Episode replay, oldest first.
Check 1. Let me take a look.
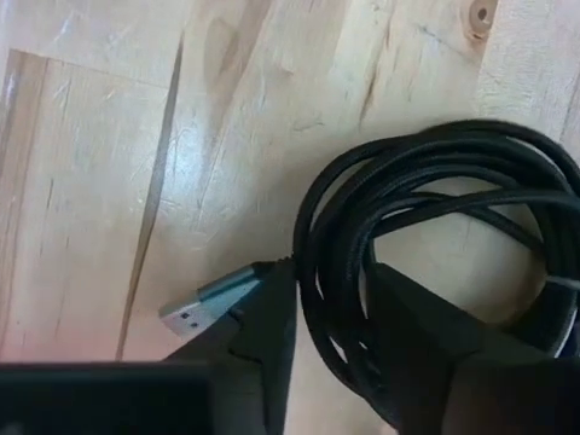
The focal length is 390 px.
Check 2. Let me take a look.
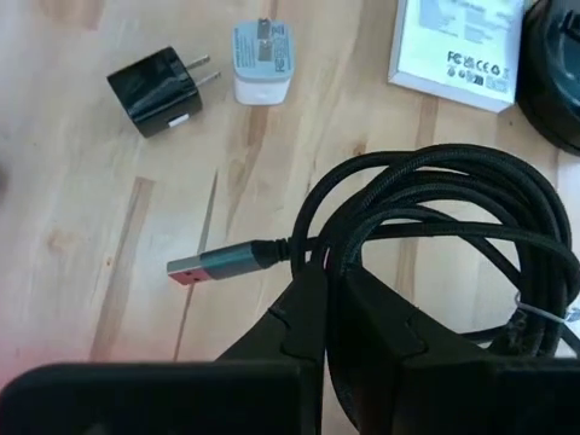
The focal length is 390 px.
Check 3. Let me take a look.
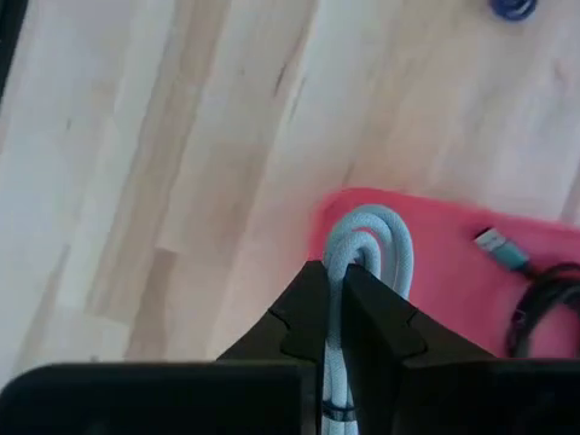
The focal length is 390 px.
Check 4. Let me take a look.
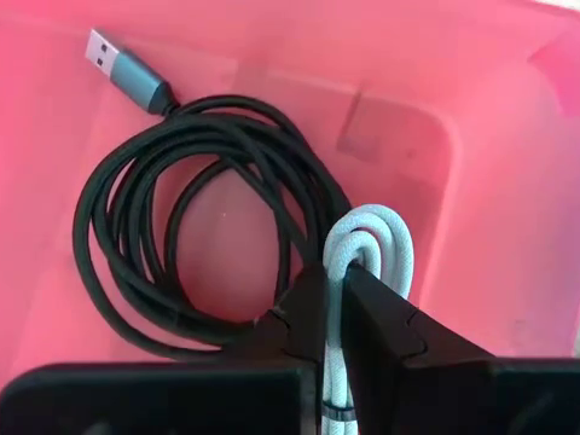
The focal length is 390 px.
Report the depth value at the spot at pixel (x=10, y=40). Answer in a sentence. Looking through the camera, the spot at pixel (x=10, y=40) is about 14.6 cm away.
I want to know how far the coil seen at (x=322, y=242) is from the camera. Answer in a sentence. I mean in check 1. The image puts the coil seen at (x=322, y=242) at a depth of 11.2 cm.
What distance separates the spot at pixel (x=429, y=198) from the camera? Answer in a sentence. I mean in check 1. The z-distance from the camera to the spot at pixel (x=429, y=198) is 11.5 cm.
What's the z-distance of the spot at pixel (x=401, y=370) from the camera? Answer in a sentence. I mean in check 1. The z-distance from the camera to the spot at pixel (x=401, y=370) is 8.1 cm.
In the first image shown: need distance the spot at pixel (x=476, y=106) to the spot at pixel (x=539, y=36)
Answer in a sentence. Measured point to point, the spot at pixel (x=476, y=106) and the spot at pixel (x=539, y=36) are 2.9 cm apart.
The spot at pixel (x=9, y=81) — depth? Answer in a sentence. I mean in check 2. The spot at pixel (x=9, y=81) lies at roughly 22.5 cm from the camera.
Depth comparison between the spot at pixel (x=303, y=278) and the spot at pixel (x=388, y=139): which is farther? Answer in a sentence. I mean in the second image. Of the spot at pixel (x=303, y=278) and the spot at pixel (x=388, y=139), the more distant from the viewpoint is the spot at pixel (x=388, y=139).
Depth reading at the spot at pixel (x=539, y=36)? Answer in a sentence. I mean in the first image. The spot at pixel (x=539, y=36) has a depth from the camera of 11.7 cm.
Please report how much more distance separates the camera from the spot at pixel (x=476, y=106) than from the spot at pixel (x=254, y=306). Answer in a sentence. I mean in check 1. Along the depth axis, the spot at pixel (x=476, y=106) lies beyond the spot at pixel (x=254, y=306) by 4.1 cm.
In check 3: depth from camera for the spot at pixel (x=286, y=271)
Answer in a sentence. The camera's distance to the spot at pixel (x=286, y=271) comes out to 22.5 cm.
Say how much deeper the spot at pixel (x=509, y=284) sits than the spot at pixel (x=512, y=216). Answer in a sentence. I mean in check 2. The extra depth of the spot at pixel (x=509, y=284) over the spot at pixel (x=512, y=216) is 13.6 cm.
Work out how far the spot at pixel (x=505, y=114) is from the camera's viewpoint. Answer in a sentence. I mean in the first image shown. The spot at pixel (x=505, y=114) sits 11.9 cm from the camera.
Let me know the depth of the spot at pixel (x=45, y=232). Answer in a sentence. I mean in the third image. The image puts the spot at pixel (x=45, y=232) at a depth of 21.4 cm.
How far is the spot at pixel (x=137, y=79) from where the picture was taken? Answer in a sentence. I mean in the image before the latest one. The depth at the spot at pixel (x=137, y=79) is 20.8 cm.
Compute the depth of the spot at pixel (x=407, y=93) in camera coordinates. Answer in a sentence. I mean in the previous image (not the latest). Relative to the camera, the spot at pixel (x=407, y=93) sits at a depth of 21.8 cm.
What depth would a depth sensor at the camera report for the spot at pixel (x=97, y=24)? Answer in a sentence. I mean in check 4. The spot at pixel (x=97, y=24) is at a depth of 14.5 cm.
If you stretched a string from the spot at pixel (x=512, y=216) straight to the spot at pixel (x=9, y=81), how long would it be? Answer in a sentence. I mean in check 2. distance from the spot at pixel (x=512, y=216) to the spot at pixel (x=9, y=81) is roughly 26.2 cm
